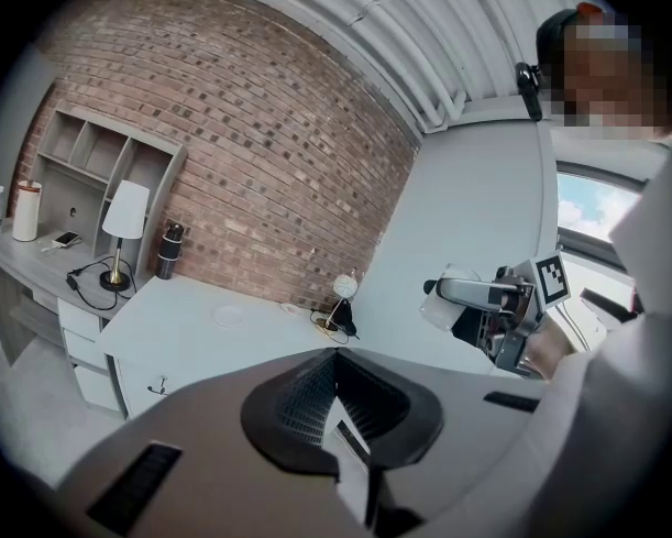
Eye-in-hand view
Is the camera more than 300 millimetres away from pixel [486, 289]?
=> no
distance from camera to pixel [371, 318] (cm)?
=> about 121.3 centimetres
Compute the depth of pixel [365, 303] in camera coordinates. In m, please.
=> about 1.293 metres
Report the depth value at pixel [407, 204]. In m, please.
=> about 1.285 metres
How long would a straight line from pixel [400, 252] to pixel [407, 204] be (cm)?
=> about 43.9 centimetres
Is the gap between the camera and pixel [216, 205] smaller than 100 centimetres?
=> yes
